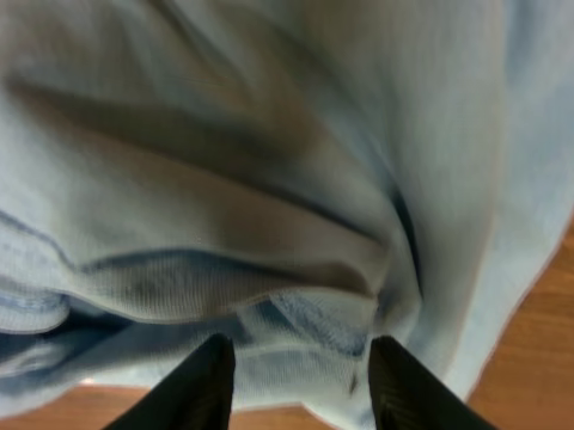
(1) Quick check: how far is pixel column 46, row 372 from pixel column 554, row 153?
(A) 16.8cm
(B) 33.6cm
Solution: (A)
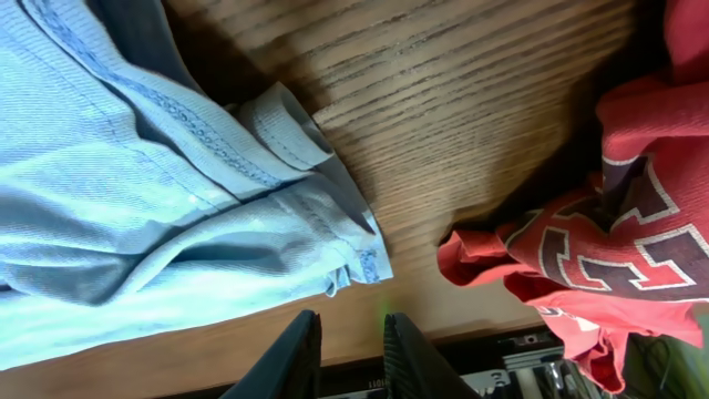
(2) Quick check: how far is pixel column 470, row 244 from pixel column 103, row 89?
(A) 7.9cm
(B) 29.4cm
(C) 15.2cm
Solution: (C)
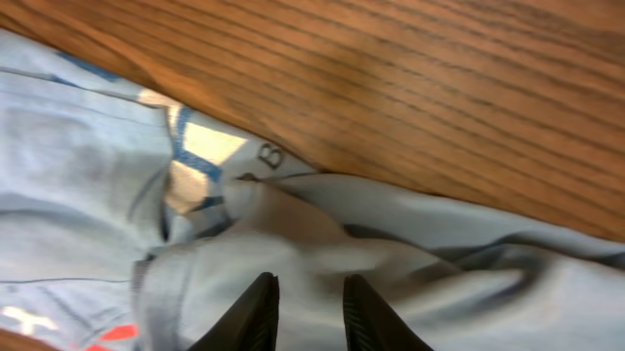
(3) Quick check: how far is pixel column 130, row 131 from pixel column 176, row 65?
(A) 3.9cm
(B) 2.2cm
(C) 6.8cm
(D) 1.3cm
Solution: (A)
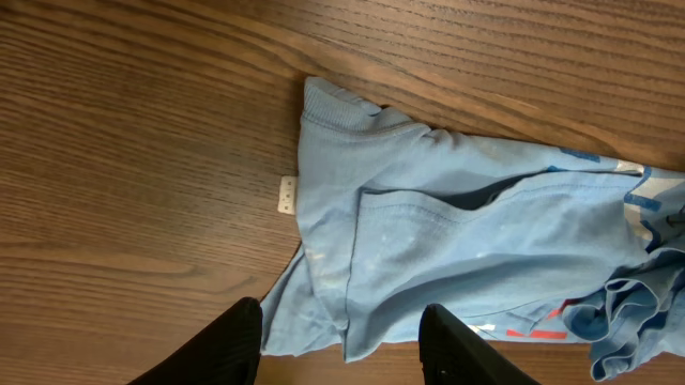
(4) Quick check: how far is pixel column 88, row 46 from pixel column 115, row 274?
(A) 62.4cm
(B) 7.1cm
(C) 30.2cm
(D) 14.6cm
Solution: (D)
